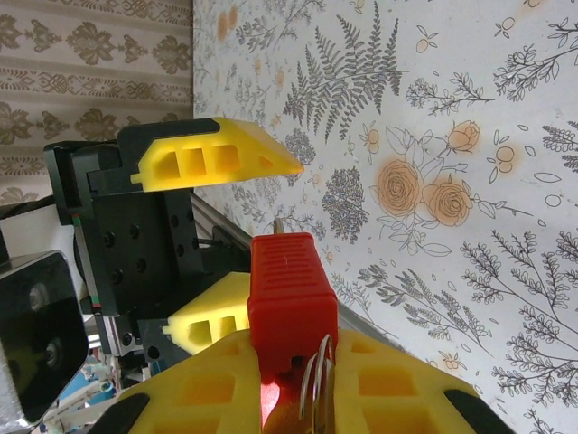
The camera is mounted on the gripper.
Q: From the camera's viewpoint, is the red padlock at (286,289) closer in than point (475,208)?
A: yes
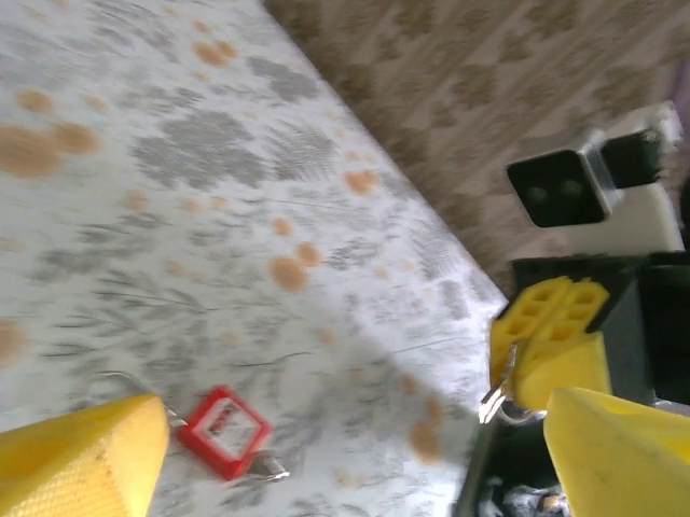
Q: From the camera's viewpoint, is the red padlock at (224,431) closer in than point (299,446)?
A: yes
